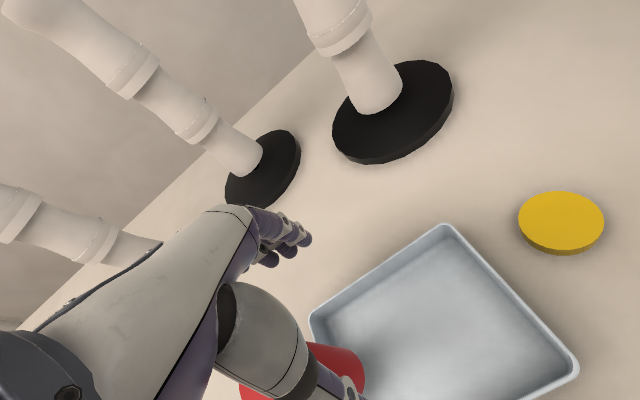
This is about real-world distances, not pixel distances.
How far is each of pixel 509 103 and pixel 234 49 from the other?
1.356m

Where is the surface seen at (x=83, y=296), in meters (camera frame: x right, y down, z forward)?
(-0.061, 0.025, 0.070)

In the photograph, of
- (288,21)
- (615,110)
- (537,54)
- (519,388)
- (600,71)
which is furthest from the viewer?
(288,21)

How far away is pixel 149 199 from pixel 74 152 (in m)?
0.437

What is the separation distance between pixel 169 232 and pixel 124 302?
2.067 feet

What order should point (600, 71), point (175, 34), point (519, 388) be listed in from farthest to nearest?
point (175, 34) → point (600, 71) → point (519, 388)

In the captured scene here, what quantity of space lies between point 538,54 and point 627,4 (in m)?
0.083

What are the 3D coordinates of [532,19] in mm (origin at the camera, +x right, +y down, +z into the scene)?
(267, -226, 341)

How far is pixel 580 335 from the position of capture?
0.630ft

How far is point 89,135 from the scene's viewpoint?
53.73 inches

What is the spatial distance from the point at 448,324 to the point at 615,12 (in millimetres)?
369

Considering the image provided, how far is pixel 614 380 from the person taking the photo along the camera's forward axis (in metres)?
0.175

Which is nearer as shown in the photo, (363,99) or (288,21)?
(363,99)

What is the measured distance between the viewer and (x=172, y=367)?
64mm

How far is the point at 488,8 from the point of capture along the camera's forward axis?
1.290ft

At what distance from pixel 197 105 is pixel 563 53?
0.449 metres

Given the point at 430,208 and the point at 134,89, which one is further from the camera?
the point at 134,89

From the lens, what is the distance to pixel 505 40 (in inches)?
13.76

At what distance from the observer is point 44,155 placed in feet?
4.451

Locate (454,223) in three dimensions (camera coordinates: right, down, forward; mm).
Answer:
(137, 24, 277)

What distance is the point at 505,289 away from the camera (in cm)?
20.7

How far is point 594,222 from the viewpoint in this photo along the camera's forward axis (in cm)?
20.6
